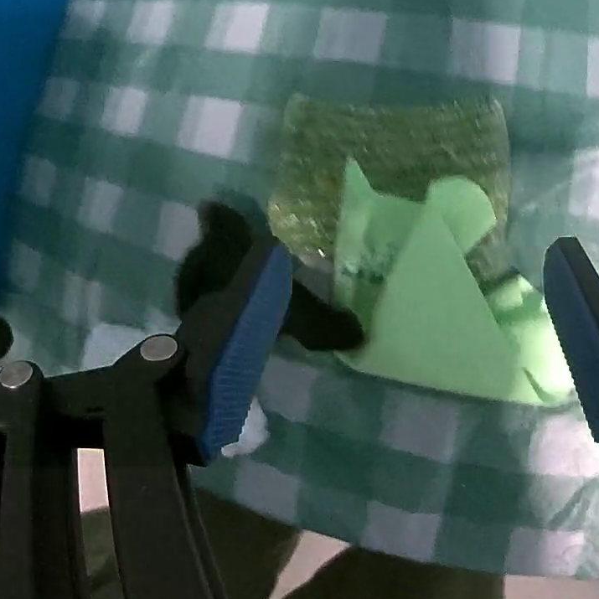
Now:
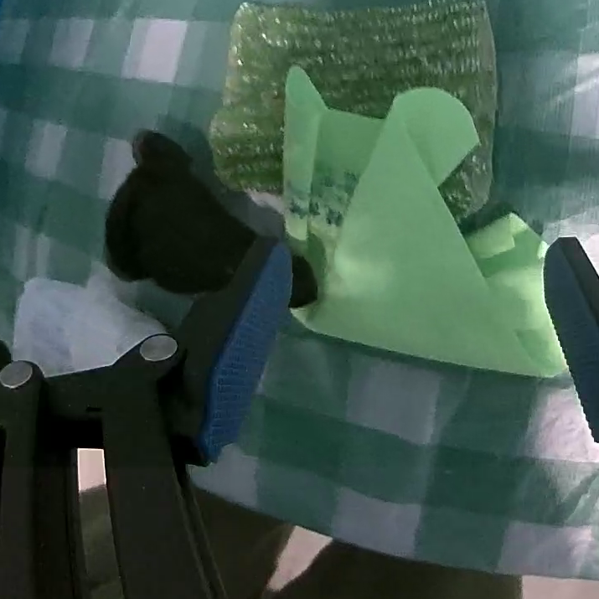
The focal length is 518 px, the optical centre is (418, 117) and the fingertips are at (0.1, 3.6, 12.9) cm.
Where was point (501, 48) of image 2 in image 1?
[513, 143]
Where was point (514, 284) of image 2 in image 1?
[522, 333]
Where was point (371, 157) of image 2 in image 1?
[410, 233]
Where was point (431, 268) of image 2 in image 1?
[455, 319]
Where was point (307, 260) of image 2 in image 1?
[354, 313]
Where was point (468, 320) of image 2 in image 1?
[484, 360]
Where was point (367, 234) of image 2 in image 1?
[403, 291]
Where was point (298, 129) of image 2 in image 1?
[351, 210]
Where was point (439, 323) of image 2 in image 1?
[460, 363]
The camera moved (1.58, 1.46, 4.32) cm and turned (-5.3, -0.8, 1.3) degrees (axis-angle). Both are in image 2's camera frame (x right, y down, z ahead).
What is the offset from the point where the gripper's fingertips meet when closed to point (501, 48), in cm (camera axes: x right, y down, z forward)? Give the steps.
Same point in image 1: (513, 143)
Lens distortion: small
Corrected for the turn = (513, 143) rotated by (5.3, 0.8, -1.3) degrees = (521, 93)
Parallax in y = 93 - 48 = 45 px
Pixels from centre = 93 - 117 = -24 px
Depth = (focal length * move down - pixels from centre * move ahead) / parallax = (518 * 1.46 - (-24) * 4.32) / 45 = (756.28 - (-103.68)) / 45 = 859.96 / 45 = 19.1 cm
Right of the camera = (x - centre x) * depth / focal length = (501 - 418) * 19.1 / 518 = 3.1 cm
Down from the camera = (y - centre y) * depth / focal length = (48 - 117) * 19.1 / 518 = -2.5 cm
Offset = (right, down, depth) - fingertips = (3.1, -2.5, 19.1) - (0.1, 3.6, 12.9) = (3.0, -6.1, 6.2) cm
Is that point where the fingertips would close? no
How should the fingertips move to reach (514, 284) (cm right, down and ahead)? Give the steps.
Same point in image 1: (522, 333)
Lens distortion: too large to triangulate
Depth: about 15.5 cm
Right of the camera: about 3.0 cm
Down from the camera: about 5.3 cm
Offset = (right, down, depth) - fingertips = (3.0, 5.3, 15.5) - (0.1, 3.6, 12.9) = (2.9, 1.7, 2.6) cm
Is that point where the fingertips would close? no
